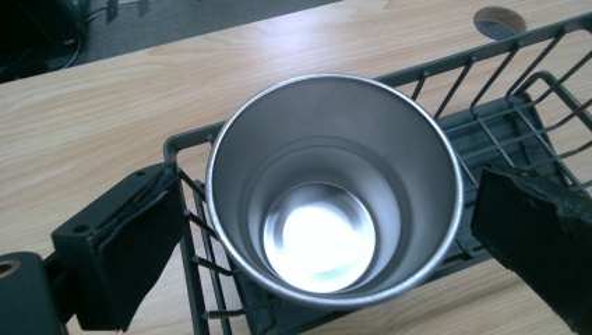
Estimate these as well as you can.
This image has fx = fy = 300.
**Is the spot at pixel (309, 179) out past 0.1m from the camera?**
Yes.

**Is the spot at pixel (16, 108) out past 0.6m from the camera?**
No.

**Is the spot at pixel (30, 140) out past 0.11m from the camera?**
Yes.

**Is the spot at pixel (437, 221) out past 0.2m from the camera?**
No.

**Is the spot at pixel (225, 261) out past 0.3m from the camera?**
No.

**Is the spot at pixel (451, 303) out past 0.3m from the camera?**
No.

